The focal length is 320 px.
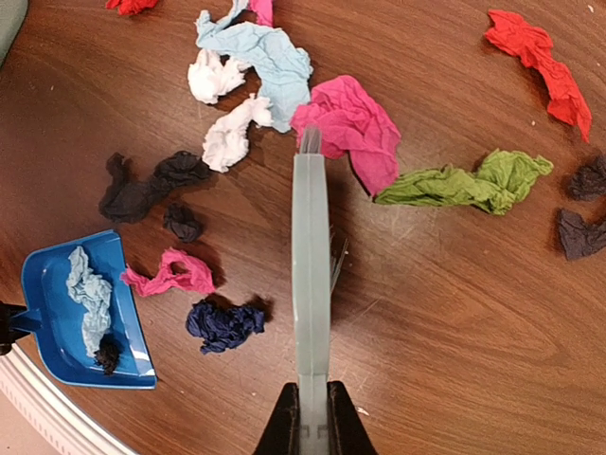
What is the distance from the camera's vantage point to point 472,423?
18.2 cm

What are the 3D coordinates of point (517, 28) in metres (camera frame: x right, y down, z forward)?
(0.141, -0.132, 0.156)

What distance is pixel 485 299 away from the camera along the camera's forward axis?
17.7 cm

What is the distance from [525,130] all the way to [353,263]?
0.141 m

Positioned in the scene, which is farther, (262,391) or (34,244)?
(34,244)

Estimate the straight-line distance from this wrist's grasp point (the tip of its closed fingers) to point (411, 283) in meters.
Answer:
0.112

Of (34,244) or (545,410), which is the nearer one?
(545,410)

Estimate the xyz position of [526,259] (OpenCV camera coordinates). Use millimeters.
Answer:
(140, 22, 171)

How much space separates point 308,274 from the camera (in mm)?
81

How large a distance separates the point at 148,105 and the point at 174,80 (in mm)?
27

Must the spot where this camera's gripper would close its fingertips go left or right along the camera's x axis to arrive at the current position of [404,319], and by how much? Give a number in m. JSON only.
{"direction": "right", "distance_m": 0.058}

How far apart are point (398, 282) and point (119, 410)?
271mm

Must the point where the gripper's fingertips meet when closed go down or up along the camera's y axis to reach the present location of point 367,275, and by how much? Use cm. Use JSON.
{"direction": "up", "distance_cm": 2.5}

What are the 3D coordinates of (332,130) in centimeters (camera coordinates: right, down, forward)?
(1.4, -5.2, 17.1)

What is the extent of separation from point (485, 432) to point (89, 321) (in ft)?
1.040

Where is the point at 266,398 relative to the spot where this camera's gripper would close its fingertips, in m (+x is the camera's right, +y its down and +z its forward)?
(-0.031, 0.068, 0.111)

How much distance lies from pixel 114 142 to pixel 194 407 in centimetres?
21.3

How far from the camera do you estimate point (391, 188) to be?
0.168 metres

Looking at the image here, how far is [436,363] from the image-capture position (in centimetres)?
18.4

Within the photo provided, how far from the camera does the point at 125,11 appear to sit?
188 millimetres

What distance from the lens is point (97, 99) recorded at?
0.209 m

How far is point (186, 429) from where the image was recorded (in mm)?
217

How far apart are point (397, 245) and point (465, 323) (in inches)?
2.72

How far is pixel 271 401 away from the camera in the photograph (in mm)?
203

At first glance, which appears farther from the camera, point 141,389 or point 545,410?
point 141,389
